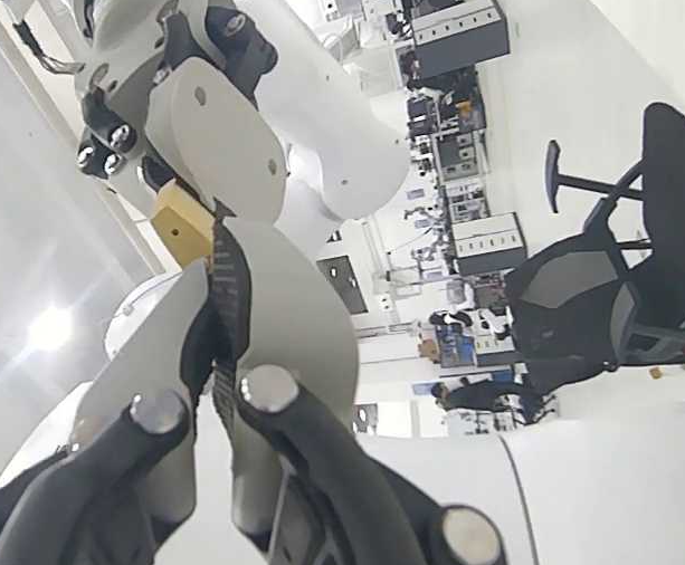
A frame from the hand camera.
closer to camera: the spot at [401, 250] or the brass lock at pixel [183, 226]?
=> The brass lock at pixel [183, 226] is closer.
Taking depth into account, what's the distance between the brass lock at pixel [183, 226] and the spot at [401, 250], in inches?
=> Just about 243.8 inches.
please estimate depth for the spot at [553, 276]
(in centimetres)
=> Maybe 172.5 centimetres.
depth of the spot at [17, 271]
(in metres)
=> 3.669 metres.
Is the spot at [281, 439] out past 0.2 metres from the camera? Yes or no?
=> No.
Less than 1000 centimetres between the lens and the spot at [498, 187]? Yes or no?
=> Yes.
